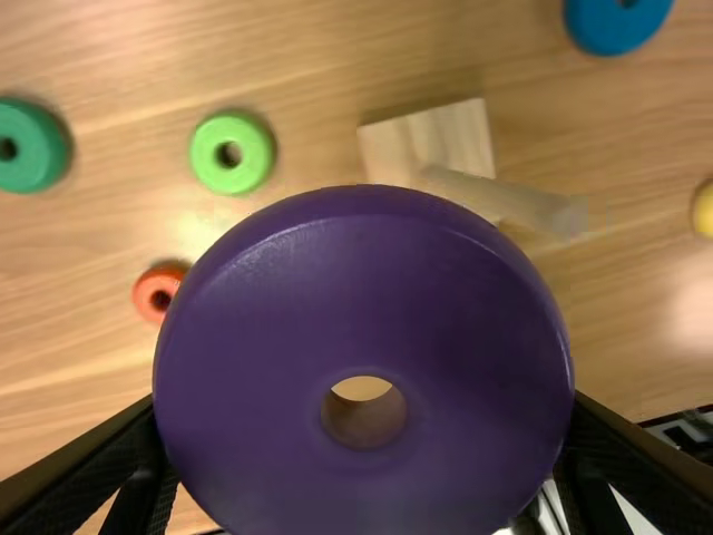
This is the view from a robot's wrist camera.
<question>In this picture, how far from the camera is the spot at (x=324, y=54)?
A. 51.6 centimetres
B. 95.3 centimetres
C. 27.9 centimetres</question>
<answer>C</answer>
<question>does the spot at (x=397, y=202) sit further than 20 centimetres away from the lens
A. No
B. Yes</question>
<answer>A</answer>
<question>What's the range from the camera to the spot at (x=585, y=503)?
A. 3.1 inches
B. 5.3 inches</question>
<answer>A</answer>
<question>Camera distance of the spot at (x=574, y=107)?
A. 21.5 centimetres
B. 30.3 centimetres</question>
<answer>B</answer>
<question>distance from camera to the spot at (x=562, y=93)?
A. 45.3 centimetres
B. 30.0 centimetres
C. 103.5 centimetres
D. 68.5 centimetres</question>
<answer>B</answer>
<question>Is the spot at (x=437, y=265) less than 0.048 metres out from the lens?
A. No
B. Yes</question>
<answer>A</answer>
